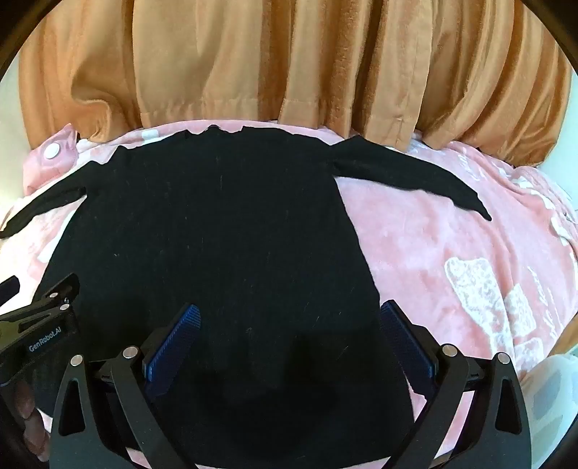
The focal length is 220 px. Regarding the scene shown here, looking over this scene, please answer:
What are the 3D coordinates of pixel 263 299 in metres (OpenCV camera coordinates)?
(-0.020, 0.048, 0.162)

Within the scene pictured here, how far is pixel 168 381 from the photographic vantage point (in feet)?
0.216

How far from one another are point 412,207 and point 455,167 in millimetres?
283

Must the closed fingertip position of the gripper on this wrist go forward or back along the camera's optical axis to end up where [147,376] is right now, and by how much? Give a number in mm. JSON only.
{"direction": "back", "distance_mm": 75}

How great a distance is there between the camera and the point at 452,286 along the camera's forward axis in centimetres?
17.8

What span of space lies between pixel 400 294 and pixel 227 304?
0.474ft

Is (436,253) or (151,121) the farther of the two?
(151,121)

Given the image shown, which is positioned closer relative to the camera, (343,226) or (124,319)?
(124,319)

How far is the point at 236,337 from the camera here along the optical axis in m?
0.142

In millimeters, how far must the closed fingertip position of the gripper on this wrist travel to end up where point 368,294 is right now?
72

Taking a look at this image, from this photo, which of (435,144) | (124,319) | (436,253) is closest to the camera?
(124,319)

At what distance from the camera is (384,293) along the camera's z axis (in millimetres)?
173

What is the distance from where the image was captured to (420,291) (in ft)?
0.573

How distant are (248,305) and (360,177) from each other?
22.4cm

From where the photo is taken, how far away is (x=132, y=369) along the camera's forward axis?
0.053 m

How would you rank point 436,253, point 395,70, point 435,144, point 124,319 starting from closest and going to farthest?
1. point 124,319
2. point 436,253
3. point 395,70
4. point 435,144

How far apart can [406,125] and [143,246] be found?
48.6 cm

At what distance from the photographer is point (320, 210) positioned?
228 mm

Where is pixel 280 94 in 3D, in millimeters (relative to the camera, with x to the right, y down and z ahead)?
(-22, -309, 414)

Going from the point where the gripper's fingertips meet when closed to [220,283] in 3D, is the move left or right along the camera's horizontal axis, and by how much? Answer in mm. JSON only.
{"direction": "left", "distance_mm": 57}

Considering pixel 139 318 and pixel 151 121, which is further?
pixel 151 121

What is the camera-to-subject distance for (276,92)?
1.344 ft

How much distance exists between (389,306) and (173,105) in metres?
0.519

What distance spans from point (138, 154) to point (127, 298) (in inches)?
11.59

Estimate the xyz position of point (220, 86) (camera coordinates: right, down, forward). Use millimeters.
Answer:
(-149, -315, 374)

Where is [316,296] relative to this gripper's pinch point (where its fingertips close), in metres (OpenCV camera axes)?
(0.018, 0.010, 0.035)

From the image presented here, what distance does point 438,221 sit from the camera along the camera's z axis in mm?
240
